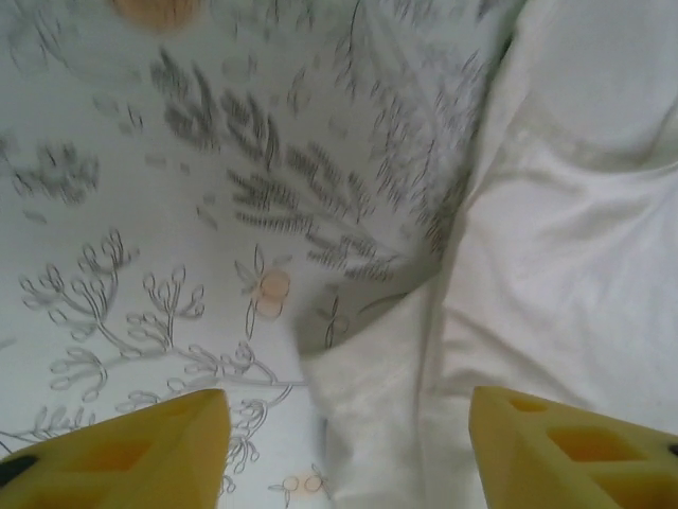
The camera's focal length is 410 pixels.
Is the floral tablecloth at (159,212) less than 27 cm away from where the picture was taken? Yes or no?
yes

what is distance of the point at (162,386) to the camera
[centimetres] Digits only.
13.8

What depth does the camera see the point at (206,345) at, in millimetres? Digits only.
142

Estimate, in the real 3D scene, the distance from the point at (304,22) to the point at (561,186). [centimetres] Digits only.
12.9

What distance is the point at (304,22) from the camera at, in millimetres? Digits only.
144

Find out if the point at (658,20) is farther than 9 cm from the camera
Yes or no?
yes

